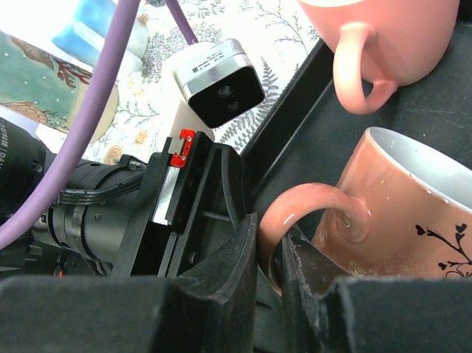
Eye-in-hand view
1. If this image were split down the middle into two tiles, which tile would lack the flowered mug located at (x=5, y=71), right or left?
right
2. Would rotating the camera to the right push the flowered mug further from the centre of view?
yes
